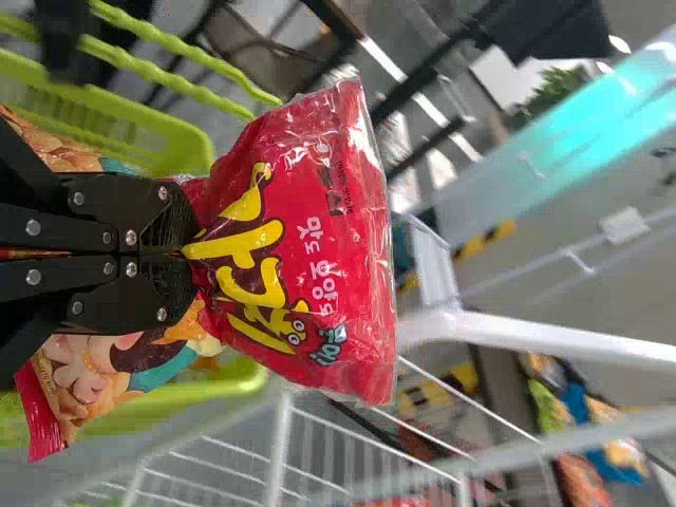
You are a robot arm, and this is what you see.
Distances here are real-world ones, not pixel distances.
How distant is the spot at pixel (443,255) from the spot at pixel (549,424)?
97.7 cm.

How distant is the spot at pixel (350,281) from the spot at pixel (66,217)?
8.8 cm.

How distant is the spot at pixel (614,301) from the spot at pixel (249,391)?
146.7 cm.

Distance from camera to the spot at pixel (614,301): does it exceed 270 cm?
No.

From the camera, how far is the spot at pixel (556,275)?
160.0 cm.

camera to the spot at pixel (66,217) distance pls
10.5 cm.

